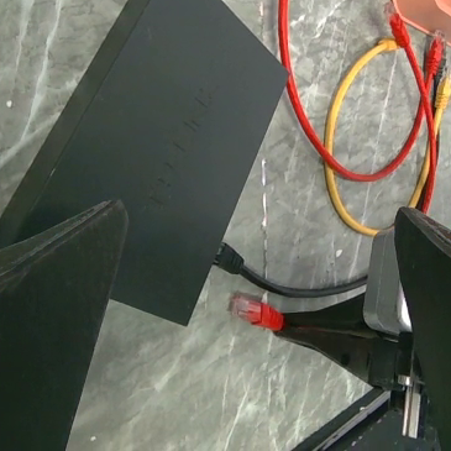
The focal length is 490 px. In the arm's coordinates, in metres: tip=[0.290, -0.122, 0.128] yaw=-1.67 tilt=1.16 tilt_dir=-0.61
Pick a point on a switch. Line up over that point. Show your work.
Switch: at (148, 148)
Going straight down, the gripper lands at: (79, 201)
Gap right in the picture ≈ 0.020 m
Gap up in the picture ≈ 0.025 m
Picture right, in the arm's axes = (cos(yaw), sin(yaw)) = (cos(-1.67), sin(-1.67)) = (-0.099, -0.995)
Picture up, in the arm's axes = (-sin(yaw), cos(yaw)) = (0.995, -0.099)
Move = gap right × picture right + gap up × picture up = 0.020 × (-0.099, -0.995) + 0.025 × (0.995, -0.099) = (0.023, -0.022) m
New position = tip + move = (0.290, -0.122) + (0.023, -0.022) = (0.313, -0.144) m
Distance to move = √(0.023² + (-0.022)²) = 0.032 m
Lined up before moving (within 0.02 m)? 0.032 ≥ 0.02, so no
